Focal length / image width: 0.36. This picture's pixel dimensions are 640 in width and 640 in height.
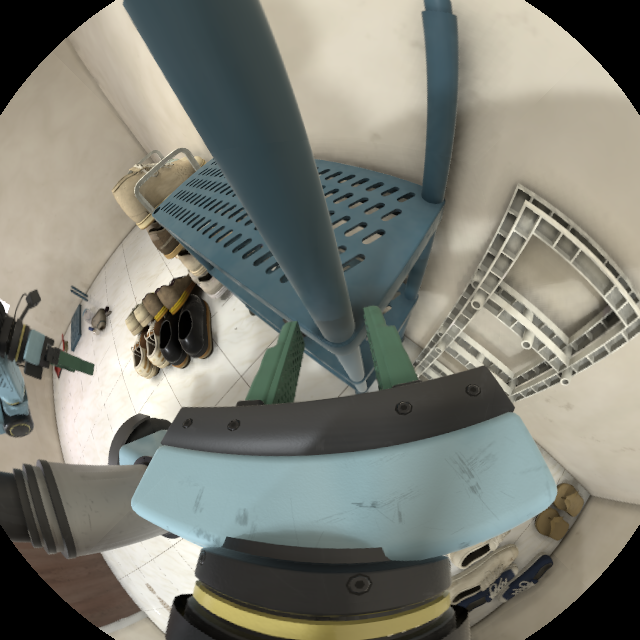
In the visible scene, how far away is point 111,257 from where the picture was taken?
5.064 ft

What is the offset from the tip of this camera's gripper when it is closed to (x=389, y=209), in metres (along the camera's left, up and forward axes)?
(-0.066, 0.123, 0.066)

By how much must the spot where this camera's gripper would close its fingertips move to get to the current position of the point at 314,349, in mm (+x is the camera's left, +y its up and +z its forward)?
(19, -51, 277)

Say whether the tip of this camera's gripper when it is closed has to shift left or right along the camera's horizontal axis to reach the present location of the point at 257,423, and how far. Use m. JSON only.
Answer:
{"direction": "left", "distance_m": 0.027}

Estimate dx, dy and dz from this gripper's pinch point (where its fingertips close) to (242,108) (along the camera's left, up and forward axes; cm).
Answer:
(2.5, 4.9, -12.1)

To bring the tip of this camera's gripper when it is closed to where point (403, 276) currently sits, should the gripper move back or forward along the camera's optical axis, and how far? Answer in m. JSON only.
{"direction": "forward", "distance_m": 0.052}

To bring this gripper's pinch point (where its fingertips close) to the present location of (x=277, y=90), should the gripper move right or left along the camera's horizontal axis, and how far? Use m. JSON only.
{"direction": "left", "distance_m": 0.018}

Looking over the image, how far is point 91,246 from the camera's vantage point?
1.32m

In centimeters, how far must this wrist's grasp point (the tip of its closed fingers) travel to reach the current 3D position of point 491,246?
22.3

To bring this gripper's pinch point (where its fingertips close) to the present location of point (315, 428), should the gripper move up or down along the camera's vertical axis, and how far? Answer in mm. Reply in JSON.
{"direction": "down", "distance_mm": 24}

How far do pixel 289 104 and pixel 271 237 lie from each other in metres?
0.04

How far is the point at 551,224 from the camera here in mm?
111

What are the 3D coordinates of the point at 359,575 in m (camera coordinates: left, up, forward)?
(-0.006, -0.039, 0.018)

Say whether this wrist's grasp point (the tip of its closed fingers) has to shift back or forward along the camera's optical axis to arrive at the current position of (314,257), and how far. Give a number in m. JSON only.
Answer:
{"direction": "back", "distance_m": 0.070}

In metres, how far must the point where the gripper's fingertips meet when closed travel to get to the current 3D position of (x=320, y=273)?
0.07

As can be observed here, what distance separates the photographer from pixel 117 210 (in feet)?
4.50

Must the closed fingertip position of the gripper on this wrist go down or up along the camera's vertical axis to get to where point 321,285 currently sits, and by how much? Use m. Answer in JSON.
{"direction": "up", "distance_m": 0.020}

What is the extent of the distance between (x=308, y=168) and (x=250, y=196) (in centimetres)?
1.8

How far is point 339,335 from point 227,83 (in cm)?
15.0

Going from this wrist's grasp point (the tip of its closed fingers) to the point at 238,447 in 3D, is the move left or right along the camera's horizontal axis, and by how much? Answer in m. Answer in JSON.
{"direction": "left", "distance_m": 0.031}
